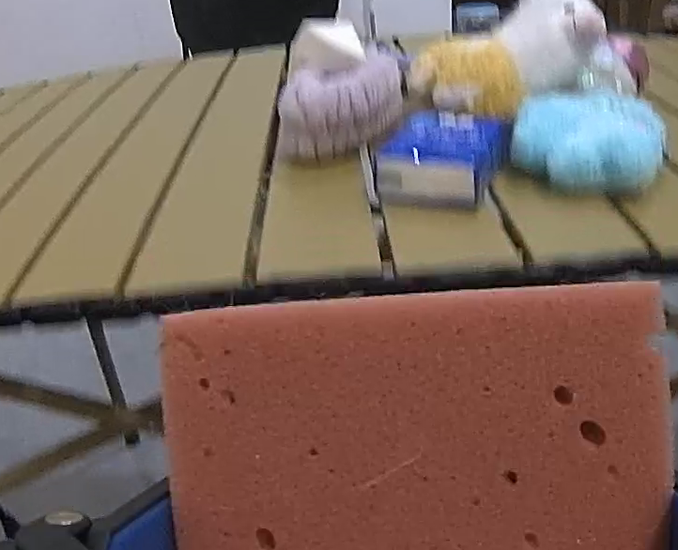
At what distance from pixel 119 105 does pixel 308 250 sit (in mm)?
379

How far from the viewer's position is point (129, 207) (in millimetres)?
385

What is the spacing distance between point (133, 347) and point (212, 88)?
0.661 meters

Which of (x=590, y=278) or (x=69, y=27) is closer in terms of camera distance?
(x=590, y=278)

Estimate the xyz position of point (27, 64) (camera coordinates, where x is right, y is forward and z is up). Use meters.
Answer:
(-0.945, 1.894, 0.629)

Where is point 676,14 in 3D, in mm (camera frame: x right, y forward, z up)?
(1600, 2966, 1298)

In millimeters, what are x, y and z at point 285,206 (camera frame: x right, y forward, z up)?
(-28, 365, 36)

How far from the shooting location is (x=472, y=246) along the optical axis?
0.309 metres

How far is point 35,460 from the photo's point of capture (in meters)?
0.429

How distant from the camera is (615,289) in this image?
12.4 centimetres

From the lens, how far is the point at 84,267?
326 mm

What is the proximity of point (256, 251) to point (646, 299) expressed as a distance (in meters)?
0.227

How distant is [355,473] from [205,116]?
46.3cm

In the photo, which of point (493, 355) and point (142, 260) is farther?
point (142, 260)

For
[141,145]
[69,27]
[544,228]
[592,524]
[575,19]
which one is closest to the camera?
[592,524]

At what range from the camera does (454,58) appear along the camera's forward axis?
15.88 inches

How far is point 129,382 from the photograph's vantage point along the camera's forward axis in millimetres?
1085

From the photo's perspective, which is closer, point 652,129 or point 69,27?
point 652,129

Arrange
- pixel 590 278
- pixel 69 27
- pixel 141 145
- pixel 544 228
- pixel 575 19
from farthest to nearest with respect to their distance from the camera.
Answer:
1. pixel 69 27
2. pixel 141 145
3. pixel 575 19
4. pixel 544 228
5. pixel 590 278

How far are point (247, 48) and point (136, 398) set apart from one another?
2.575 ft

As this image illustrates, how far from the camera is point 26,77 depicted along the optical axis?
6.271 ft

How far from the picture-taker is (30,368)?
1137 mm

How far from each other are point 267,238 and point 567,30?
0.214 metres
